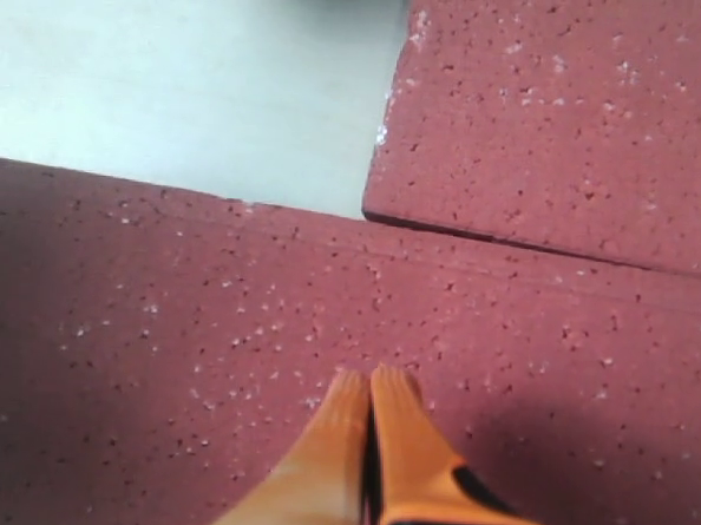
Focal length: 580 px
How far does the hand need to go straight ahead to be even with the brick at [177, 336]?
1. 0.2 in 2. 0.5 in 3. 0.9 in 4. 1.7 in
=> 4
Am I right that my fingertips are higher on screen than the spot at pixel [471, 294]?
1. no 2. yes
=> 1
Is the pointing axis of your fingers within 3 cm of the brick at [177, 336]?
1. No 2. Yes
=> 1
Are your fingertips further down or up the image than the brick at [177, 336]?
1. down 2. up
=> 1
